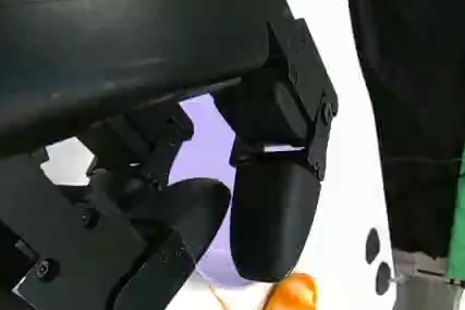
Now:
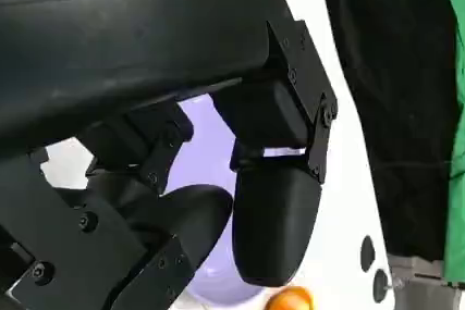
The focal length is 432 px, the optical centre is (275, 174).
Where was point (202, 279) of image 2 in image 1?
[209, 259]
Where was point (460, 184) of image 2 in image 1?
out of view
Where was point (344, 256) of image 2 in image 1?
[349, 246]
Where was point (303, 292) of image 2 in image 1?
[307, 279]
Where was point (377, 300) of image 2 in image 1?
[379, 293]
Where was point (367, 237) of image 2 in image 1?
[373, 230]
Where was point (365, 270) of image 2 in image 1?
[369, 262]
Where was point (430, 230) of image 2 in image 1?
[436, 226]
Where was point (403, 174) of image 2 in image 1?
[412, 169]
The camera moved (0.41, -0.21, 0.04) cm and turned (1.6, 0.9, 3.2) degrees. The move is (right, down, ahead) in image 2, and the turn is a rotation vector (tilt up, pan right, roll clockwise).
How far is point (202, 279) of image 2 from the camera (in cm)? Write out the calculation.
In image 1: (209, 259)
Lens distortion: small
Without the rotation = (209, 259) rotated by (-1.6, -0.9, -3.2) degrees = (207, 276)
Parallax in x = 207 - 202 = 5 px, too small to triangulate
Estimated depth: about 33.1 cm
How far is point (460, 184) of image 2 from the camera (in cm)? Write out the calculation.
In image 1: out of view, so can't triangulate
Estimated depth: about 91.1 cm
